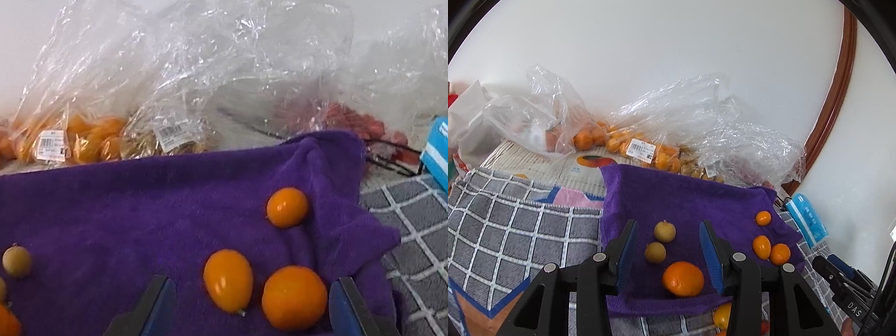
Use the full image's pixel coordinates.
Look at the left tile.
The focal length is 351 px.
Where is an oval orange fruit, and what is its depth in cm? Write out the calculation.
Position in the image: (227, 280)
Endpoints: (225, 311), (231, 250)
Size in pixels = √((231 - 225)² + (311 - 250)²) = 61 px
Physical size ≈ 4.0 cm
Depth = focal length · physical size / size in pixels = 351 · 4.0 / 61 = 23.0 cm
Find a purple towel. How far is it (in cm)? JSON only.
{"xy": [132, 206], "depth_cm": 31.2}
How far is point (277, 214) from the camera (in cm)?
27.9
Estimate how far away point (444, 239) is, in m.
0.260
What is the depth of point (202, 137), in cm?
35.4
